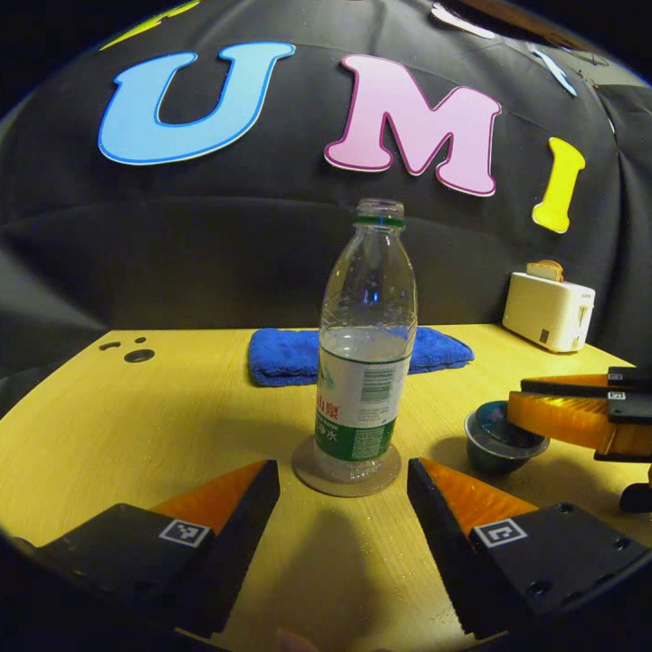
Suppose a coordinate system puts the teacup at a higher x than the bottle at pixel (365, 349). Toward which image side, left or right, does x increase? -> right
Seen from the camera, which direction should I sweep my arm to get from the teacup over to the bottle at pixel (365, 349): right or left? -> left
